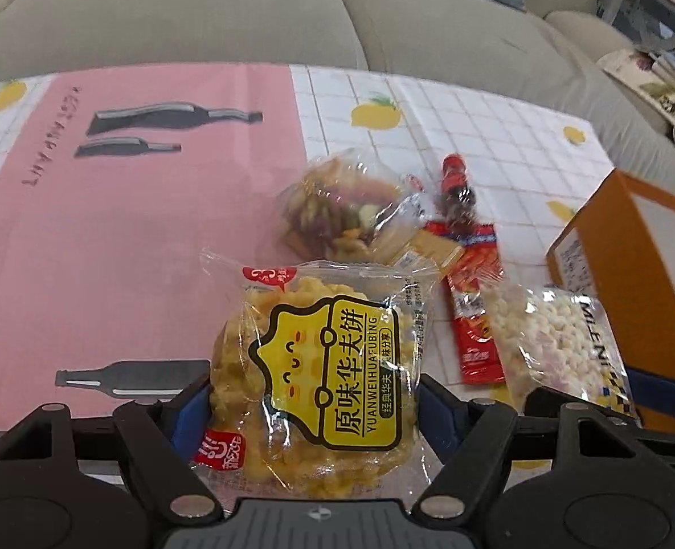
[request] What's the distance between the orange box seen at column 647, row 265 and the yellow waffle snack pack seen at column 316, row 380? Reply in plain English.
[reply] The Euclidean distance from the orange box seen at column 647, row 265 to the yellow waffle snack pack seen at column 316, row 380 measures 24.2 cm.
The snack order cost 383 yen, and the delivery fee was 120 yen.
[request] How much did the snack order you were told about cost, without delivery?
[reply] The snack order cost 383 yen.
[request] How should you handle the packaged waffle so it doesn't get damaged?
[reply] Hold it with a light, even grip, because squeezing hard could crush the waffle or burst the clear wrapper.
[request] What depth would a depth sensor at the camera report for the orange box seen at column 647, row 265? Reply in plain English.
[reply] The orange box seen at column 647, row 265 appears at a camera distance of 23.2 cm.
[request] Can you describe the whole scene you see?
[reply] Several packaged food items lie on a patterned cloth, with a waffle pack between my gripper's jaws. Beyond it are a clear bag of mixed pieces, a small red-capped bottle and a red packet, with a bag of whitish pieces and an orange-brown box on the right. A light-colored sofa is in the background.
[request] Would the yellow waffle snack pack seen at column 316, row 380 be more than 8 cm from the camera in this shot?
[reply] yes
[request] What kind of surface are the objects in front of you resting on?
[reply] A patterned tablecloth, pink and white
